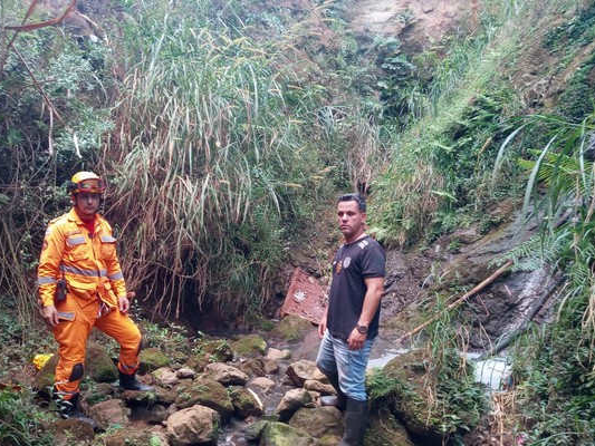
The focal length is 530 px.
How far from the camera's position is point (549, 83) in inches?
268

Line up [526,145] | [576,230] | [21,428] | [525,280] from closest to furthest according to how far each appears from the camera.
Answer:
[21,428], [576,230], [525,280], [526,145]

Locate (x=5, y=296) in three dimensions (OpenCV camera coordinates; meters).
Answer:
(-2.81, 0.70, 5.02)

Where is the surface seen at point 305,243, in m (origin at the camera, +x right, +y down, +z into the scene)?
(0.11, 0.30, 7.72)

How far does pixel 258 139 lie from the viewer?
267 inches

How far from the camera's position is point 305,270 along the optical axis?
24.3 ft

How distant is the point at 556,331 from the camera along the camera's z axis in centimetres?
362

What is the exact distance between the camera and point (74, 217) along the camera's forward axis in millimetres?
3751

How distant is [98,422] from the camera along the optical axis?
3.58 m

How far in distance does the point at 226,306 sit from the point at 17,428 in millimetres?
3745

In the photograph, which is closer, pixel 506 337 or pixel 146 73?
pixel 506 337

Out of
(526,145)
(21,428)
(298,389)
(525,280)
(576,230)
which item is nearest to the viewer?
(21,428)

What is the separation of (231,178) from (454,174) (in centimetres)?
292

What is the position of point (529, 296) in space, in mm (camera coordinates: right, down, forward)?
(2139, 674, 4929)

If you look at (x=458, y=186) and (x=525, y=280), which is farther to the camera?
(x=458, y=186)

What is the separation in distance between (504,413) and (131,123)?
4938mm

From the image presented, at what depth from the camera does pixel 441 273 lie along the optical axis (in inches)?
229

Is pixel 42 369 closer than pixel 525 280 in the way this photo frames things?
Yes

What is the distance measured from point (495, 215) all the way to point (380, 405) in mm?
3143

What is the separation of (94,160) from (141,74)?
1.28 m

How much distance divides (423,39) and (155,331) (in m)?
8.27

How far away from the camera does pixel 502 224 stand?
591 cm

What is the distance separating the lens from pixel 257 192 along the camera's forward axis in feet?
21.7
